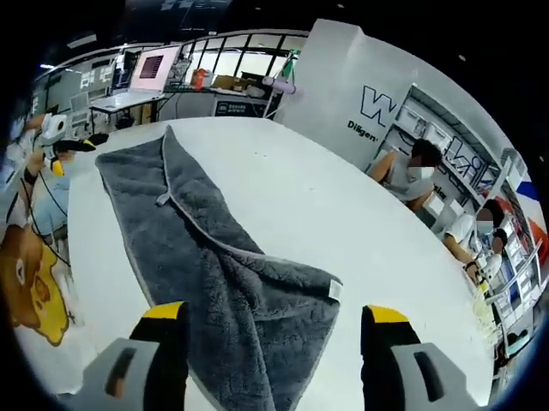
Question: Let me know the depth of pixel (295, 208).
Answer: It's about 45.3 cm away.

Question: Quick one: depth of pixel (163, 319)?
Answer: It's 7.1 cm away.

Question: Quick one: depth of pixel (251, 221)?
Answer: Looks like 36.2 cm.

Question: Which of pixel (151, 298) and pixel (268, 276) is the camera farther from?
Answer: Pixel (268, 276) is further away.

Question: does pixel (357, 133) sit further than 210 cm away from the lens
Answer: yes

Question: How far away from the viewer does pixel (283, 247) sit?
Answer: About 34.0 cm.

Question: How distant is pixel (295, 208) from pixel (163, 319)?
Answer: About 40.5 cm.

